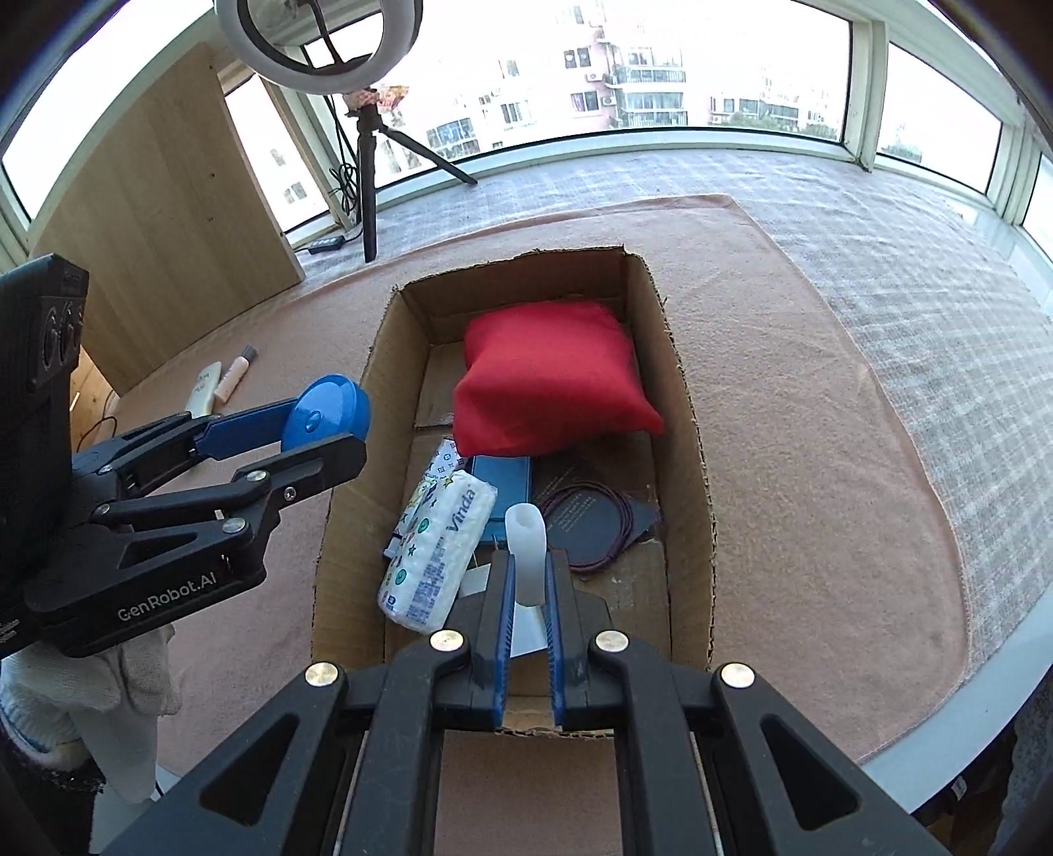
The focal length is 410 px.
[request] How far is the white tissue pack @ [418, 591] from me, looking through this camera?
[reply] approximately 0.161 m
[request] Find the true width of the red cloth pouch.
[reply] approximately 0.097 m
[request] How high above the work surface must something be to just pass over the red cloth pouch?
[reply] approximately 0.064 m
